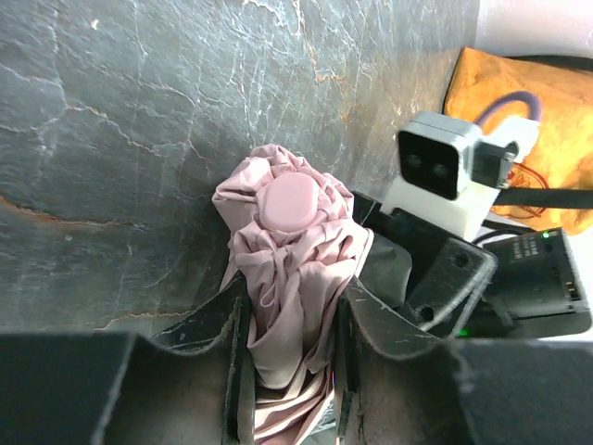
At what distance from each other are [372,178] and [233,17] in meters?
0.222

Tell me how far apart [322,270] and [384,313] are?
0.019 m

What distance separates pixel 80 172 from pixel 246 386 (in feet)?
0.228

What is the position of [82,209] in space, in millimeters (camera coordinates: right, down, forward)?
(-59, -4, 97)

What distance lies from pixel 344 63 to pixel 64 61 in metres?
0.159

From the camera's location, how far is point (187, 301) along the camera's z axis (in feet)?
0.482

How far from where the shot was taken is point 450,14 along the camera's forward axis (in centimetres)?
41.2

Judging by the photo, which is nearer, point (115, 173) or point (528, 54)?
point (115, 173)

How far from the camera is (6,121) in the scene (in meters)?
0.077

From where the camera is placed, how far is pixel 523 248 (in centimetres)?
23.7

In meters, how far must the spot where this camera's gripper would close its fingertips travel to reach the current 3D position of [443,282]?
0.078

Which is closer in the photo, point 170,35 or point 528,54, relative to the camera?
point 170,35

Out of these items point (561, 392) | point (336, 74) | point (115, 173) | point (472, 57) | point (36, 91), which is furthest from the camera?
point (472, 57)

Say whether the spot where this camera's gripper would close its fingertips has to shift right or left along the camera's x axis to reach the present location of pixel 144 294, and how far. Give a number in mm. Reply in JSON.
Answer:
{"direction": "left", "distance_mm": 53}

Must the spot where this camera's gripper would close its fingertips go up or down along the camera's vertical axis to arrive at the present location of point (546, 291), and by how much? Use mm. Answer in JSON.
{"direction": "down", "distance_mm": 23}

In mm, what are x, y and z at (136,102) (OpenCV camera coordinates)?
(-47, -34, 102)

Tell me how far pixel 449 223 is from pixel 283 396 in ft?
0.484

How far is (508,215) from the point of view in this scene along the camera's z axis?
0.674 m

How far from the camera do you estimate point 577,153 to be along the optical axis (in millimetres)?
549

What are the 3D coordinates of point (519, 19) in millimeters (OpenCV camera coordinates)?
(371, -348, 613)

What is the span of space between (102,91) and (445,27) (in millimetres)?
426

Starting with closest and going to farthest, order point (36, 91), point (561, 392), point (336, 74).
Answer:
point (561, 392), point (36, 91), point (336, 74)

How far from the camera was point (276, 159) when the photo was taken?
0.377ft

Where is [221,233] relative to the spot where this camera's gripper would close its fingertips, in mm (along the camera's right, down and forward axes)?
(-32, -16, 5)

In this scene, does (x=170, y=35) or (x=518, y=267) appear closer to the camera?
(x=170, y=35)

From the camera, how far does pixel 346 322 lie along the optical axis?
0.086 meters

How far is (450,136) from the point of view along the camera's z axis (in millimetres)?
187
